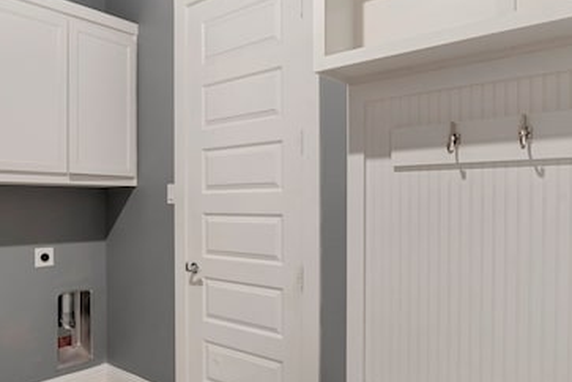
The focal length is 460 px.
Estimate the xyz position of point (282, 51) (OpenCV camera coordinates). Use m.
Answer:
(-0.02, -0.66, 2.16)

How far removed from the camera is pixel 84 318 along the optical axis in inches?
117

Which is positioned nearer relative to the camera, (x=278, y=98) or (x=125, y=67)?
(x=278, y=98)

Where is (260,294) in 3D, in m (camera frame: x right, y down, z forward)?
(-0.13, 0.51, 2.26)

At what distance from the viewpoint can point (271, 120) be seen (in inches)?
87.0

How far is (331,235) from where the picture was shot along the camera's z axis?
6.56 feet

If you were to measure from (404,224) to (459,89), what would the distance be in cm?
48

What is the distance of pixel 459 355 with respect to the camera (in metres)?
1.52

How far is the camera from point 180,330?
8.49ft

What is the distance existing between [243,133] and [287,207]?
1.52 feet

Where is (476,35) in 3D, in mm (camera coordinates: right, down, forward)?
(487, -402, 1246)

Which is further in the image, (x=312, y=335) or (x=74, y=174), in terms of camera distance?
(x=74, y=174)

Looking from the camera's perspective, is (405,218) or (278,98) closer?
(405,218)

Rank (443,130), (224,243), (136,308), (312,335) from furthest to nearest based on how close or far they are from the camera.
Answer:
(136,308)
(224,243)
(312,335)
(443,130)

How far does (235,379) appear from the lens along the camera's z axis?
7.67 ft

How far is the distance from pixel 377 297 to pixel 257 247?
0.75 metres

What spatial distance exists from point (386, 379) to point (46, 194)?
2.26 meters

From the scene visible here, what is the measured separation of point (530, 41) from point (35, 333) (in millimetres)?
2921

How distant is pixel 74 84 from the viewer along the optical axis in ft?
8.37

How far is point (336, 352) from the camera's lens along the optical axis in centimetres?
199

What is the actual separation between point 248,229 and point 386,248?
0.84 meters

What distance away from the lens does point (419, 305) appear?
63.1 inches

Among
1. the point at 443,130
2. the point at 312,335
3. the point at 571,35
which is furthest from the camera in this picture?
the point at 312,335
